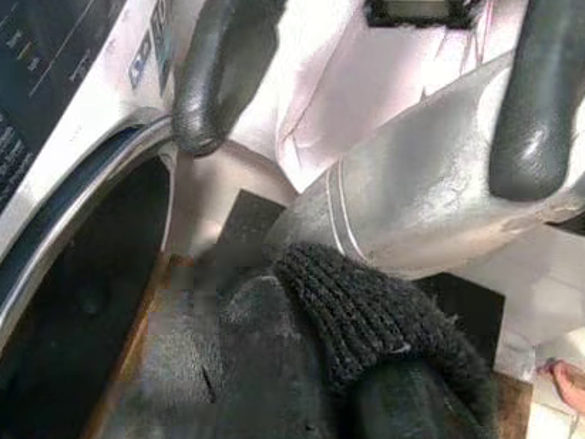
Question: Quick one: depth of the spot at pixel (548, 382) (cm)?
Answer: 92.3 centimetres

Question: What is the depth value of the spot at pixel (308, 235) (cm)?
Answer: 35.6 centimetres

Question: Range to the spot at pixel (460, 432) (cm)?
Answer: 6.4 centimetres

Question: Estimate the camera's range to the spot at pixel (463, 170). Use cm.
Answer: 25.1 centimetres

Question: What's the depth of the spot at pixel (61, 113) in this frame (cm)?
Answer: 34.8 centimetres

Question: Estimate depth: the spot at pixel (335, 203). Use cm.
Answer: 33.4 centimetres

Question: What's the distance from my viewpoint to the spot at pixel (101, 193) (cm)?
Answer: 38.4 centimetres

